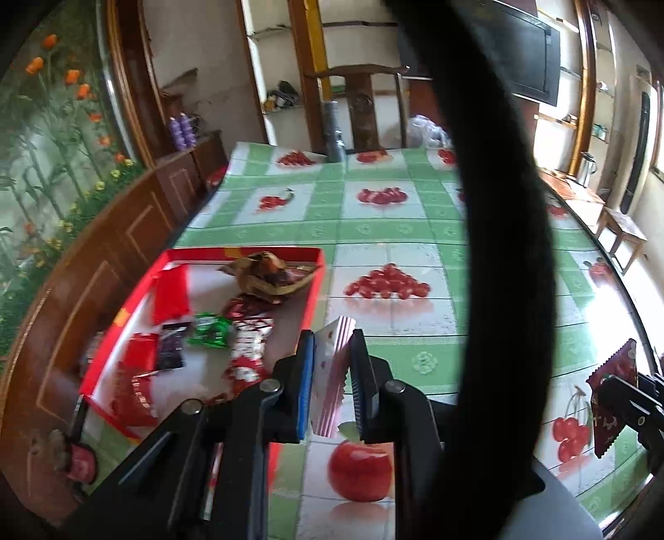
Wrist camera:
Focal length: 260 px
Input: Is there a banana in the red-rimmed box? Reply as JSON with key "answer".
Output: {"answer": "no"}
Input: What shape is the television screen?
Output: Rectangular
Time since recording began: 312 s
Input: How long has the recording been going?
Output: 312 s
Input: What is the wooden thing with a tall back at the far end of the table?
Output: It is a chair.
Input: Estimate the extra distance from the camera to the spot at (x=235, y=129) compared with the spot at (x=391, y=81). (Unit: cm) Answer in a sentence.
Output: The spot at (x=235, y=129) sits 23.7cm further back.
